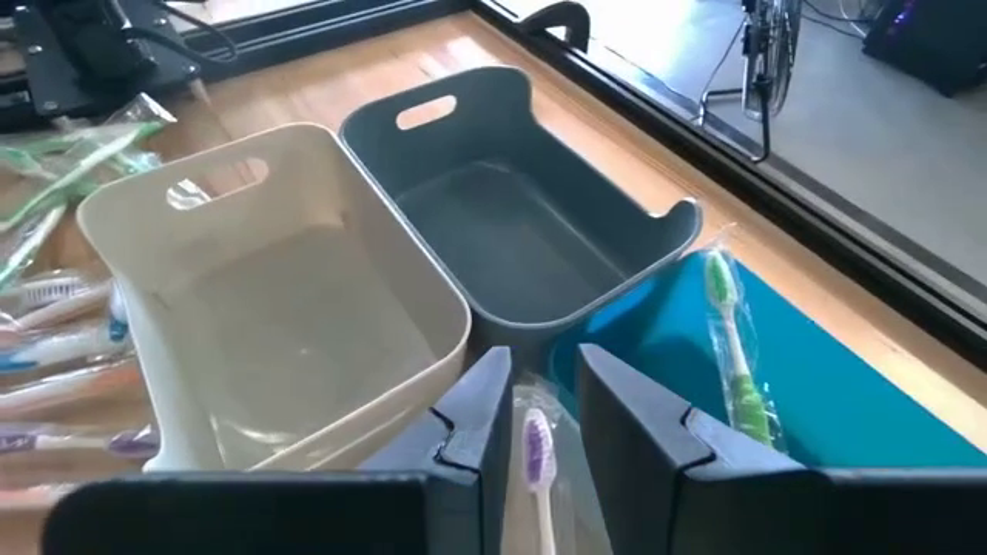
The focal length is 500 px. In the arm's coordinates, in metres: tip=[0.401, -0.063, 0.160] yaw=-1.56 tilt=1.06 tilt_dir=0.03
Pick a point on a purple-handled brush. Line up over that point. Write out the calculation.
Purple-handled brush: at (540, 447)
Spot straight below the gripper: (538, 511)
Gap right in the picture: about 0.001 m
Gap up in the picture: about 0.021 m
Picture right, in the arm's axes = (cos(yaw), sin(yaw)) = (cos(-1.56), sin(-1.56)) = (0.011, -1.000)
Picture up, in the arm's axes = (-sin(yaw), cos(yaw)) = (1.000, 0.011)
Move = gap right * picture right + gap up * picture up = 0.001 * (0.011, -1.000) + 0.021 * (1.000, 0.011) = (0.021, -0.001) m
Target = tip + move = (0.401, -0.063) + (0.021, -0.001) = (0.422, -0.064) m
Distance to move = sqrt(0.021^2 + (-0.001)^2) = 0.021 m
Lined up before the move (within 0.02 m)? 0.021 >= 0.02, so no
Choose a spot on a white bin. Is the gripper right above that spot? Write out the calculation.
White bin: at (299, 313)
Spot straight below the gripper: (538, 511)
Gap right in the picture: about -0.143 m
Gap up in the picture: about 0.126 m
Picture right, in the arm's axes = (cos(yaw), sin(yaw)) = (cos(-1.56), sin(-1.56)) = (0.011, -1.000)
Picture up, in the arm's axes = (-sin(yaw), cos(yaw)) = (1.000, 0.011)
Move = gap right * picture right + gap up * picture up = -0.143 * (0.011, -1.000) + 0.126 * (1.000, 0.011) = (0.124, 0.144) m
Target = tip + move = (0.401, -0.063) + (0.124, 0.144) = (0.525, 0.081) m
Distance to move = sqrt(0.124^2 + 0.144^2) = 0.190 m
Lined up (within 0.02 m)? 0.190 >= 0.02, so no
